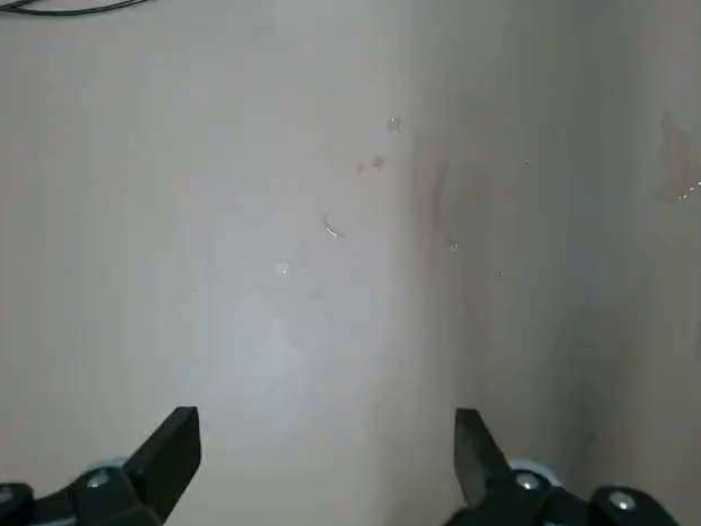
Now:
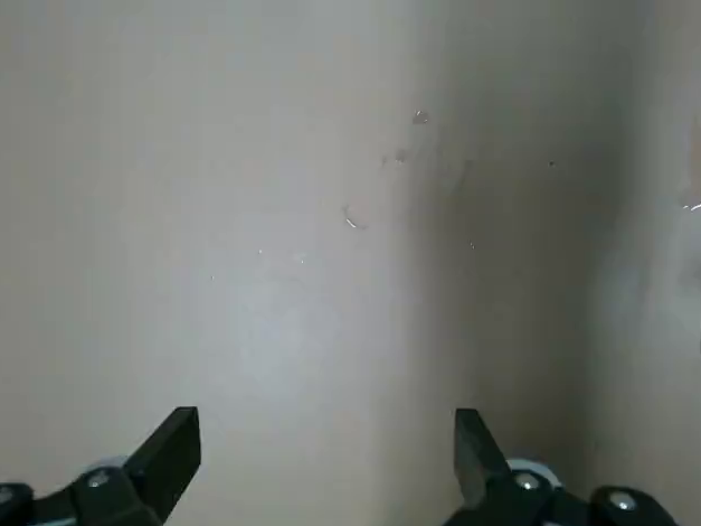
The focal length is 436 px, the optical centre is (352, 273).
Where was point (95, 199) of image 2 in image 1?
[81, 217]
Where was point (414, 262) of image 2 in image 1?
[396, 267]
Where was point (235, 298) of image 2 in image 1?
[221, 309]
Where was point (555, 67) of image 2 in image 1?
[526, 69]
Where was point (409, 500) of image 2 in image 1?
[403, 505]
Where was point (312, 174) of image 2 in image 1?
[292, 184]
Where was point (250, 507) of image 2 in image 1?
[246, 516]
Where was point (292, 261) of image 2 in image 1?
[276, 270]
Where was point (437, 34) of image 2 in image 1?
[409, 42]
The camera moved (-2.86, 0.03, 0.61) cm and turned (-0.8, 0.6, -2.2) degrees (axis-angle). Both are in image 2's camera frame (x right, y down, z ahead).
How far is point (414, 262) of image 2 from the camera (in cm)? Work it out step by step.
Match in image 1: (396, 267)
Lens distortion: small
Without the rotation = (396, 267) rotated by (0.8, -0.6, 2.2) degrees = (392, 263)
Parallax in x = 392 − 414 = -22 px
Pixels from centre = 392 − 352 = 40 px
Depth = (focal length × move right − pixels from centre × move ahead) / parallax = (436 × (-2.86) − 40 × 0.61) / (-22) = (-1246.96 − 24.4) / (-22) = -1271.36 / (-22) = 57.8 cm
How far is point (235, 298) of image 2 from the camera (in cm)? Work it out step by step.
Match in image 1: (221, 309)
Lens distortion: small
Without the rotation = (221, 309) rotated by (0.8, -0.6, 2.2) degrees = (215, 298)
Parallax in x = 215 − 235 = -20 px
Pixels from centre = 215 − 352 = -137 px
Depth = (focal length × move right − pixels from centre × move ahead) / parallax = (436 × (-2.86) − (-137) × 0.61) / (-20) = (-1246.96 − (-83.57)) / (-20) = -1163.39 / (-20) = 58.2 cm
